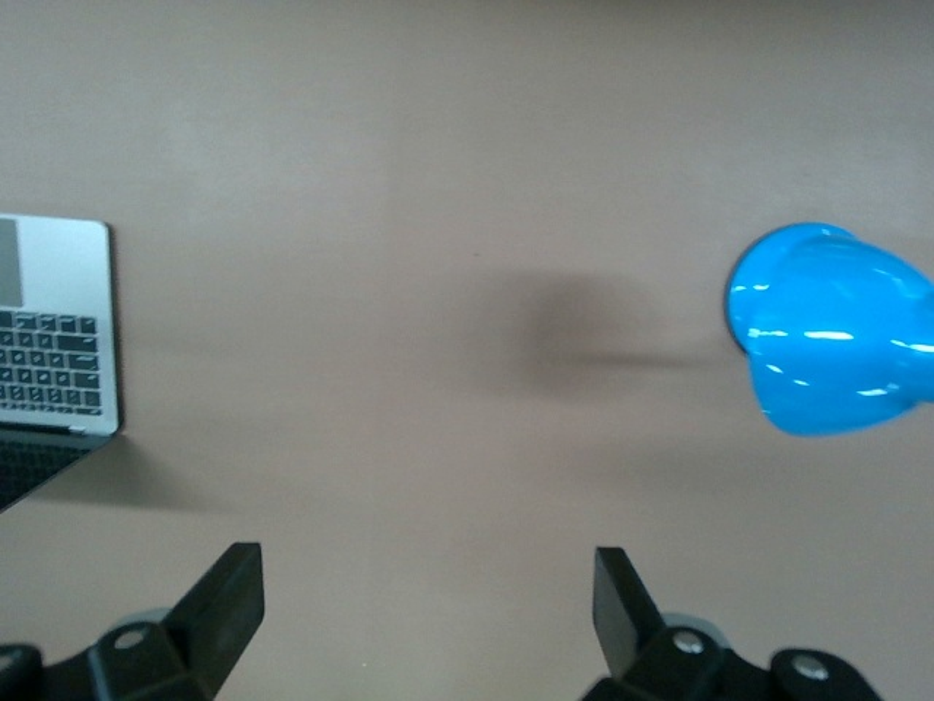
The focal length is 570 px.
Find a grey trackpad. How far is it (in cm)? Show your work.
Location: (10, 291)
Opposite edges: (10, 219), (10, 305)
Size in pixels = 305 - 219 = 86 px
Actual size ≈ 8.2 cm
Distance = focal length × actual size / size in pixels = 570 × 8.2 / 86 = 54.3 cm
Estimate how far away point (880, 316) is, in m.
0.284
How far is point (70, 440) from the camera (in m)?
0.556
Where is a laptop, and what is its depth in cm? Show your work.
Location: (60, 408)
Opposite edges: (59, 219), (59, 472)
Size in pixels = 472 - 219 = 253 px
Actual size ≈ 23.7 cm
Distance = focal length × actual size / size in pixels = 570 × 23.7 / 253 = 53.4 cm
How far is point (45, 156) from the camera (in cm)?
52.5
